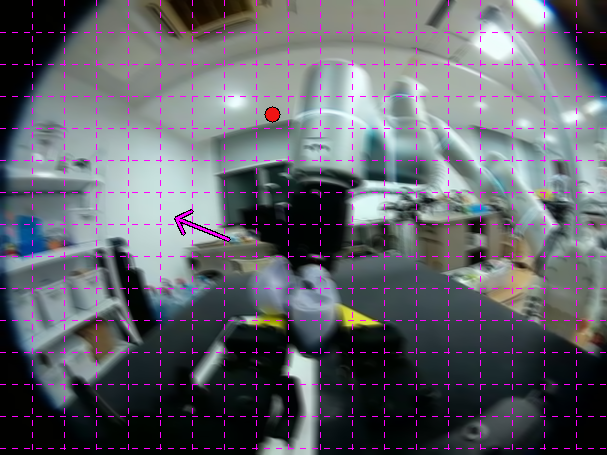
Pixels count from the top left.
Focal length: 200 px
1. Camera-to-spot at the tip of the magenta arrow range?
7ft
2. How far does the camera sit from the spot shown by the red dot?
8ft
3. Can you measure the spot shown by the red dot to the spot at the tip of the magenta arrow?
7ft
